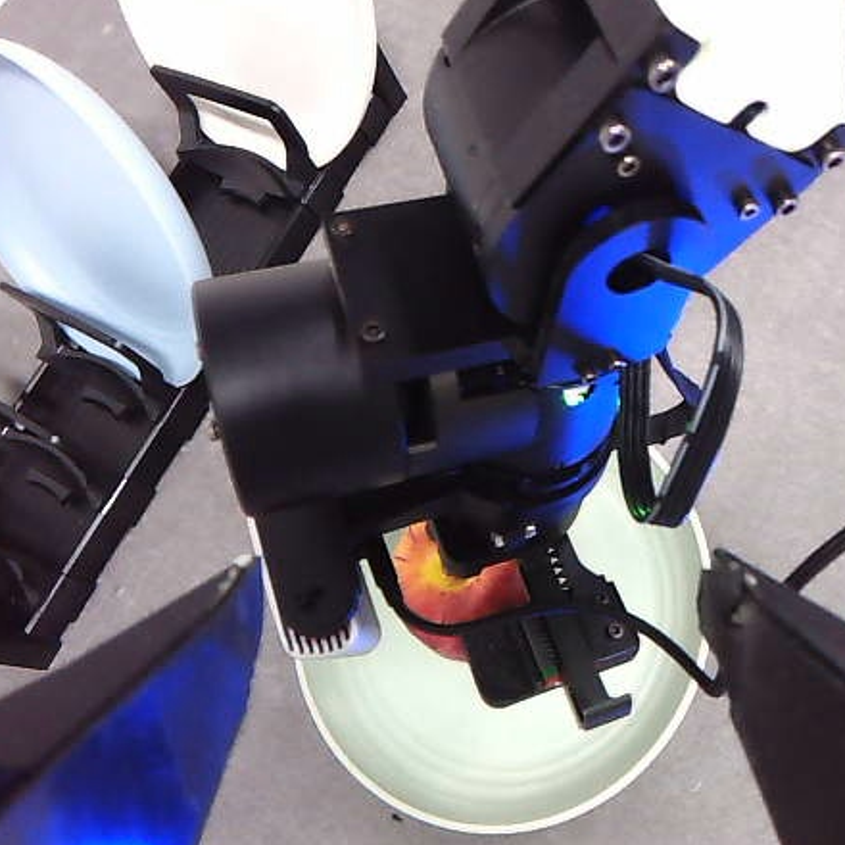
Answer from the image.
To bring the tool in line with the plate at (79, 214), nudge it left.
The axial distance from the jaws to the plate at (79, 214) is 14.8 inches.
